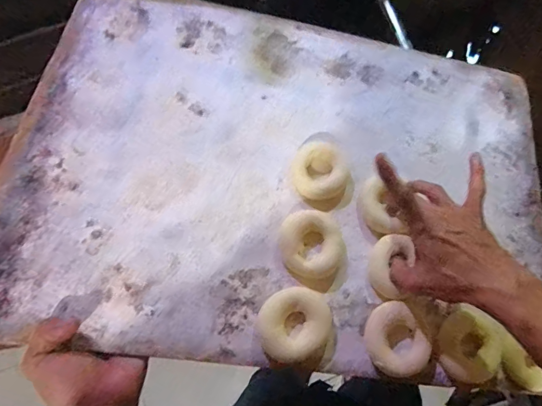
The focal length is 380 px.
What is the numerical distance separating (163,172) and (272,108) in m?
0.146

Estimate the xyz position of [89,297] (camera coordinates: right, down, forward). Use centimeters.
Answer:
(-16.5, 8.7, 38.0)

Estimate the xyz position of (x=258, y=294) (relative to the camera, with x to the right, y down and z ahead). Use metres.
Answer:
(-0.011, 0.092, 0.394)

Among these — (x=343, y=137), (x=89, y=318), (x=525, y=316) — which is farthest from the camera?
(x=343, y=137)

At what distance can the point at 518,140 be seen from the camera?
487 mm

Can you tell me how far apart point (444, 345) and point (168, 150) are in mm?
356

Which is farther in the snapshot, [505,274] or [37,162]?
[37,162]

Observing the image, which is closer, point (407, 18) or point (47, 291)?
point (47, 291)

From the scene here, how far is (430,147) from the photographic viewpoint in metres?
0.468

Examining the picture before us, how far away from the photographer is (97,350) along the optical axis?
14.45 inches

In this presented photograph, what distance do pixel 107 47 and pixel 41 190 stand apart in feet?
0.595

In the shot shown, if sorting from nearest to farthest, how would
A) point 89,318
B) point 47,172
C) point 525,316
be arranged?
point 525,316, point 89,318, point 47,172

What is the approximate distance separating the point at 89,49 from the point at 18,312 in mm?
287

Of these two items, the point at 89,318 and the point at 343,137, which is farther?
the point at 343,137

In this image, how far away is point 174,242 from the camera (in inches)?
15.85

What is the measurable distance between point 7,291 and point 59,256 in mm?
47

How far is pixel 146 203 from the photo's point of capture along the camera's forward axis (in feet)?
1.352

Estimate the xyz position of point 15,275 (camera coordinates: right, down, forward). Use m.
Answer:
(-0.230, 0.065, 0.380)

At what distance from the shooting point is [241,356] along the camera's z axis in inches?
14.74

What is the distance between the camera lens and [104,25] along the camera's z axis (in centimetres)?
47.2

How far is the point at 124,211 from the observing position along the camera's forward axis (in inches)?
16.01

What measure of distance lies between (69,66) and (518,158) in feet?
1.851

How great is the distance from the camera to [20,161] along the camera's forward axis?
1.356ft
